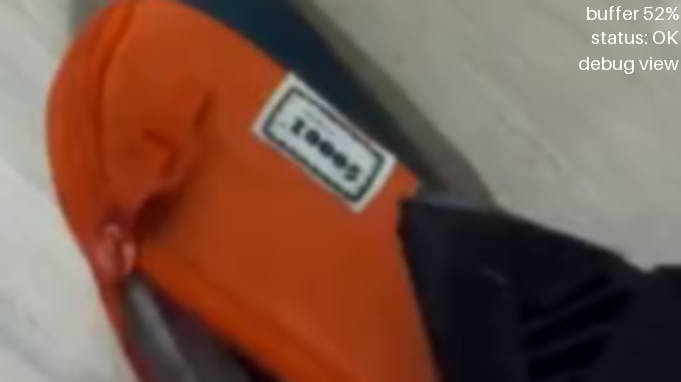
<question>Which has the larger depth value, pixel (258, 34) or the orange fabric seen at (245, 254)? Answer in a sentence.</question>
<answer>Of the pair pixel (258, 34) and the orange fabric seen at (245, 254), the one farther out is pixel (258, 34).</answer>
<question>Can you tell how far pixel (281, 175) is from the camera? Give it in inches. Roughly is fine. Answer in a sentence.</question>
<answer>Relative to the camera, pixel (281, 175) sits at a depth of 9 in.</answer>
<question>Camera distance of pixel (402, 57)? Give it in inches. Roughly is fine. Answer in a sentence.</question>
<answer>Pixel (402, 57) lies at roughly 11 in from the camera.</answer>
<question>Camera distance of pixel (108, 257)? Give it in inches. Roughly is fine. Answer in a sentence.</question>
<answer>The camera is separated from pixel (108, 257) by 8 in.</answer>
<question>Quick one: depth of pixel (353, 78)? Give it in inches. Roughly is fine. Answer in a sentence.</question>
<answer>The photo places pixel (353, 78) at a depth of 11 in.</answer>
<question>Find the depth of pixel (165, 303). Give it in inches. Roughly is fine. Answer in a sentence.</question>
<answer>The camera depth at pixel (165, 303) is 8 in.</answer>
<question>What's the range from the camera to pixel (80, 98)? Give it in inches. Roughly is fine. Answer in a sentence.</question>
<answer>From where the picture was taken, pixel (80, 98) is about 9 in away.</answer>
